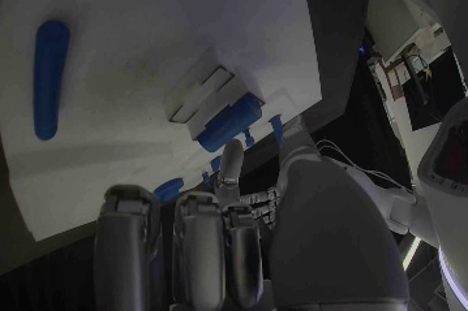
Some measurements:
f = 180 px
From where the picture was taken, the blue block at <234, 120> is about 14 cm away.
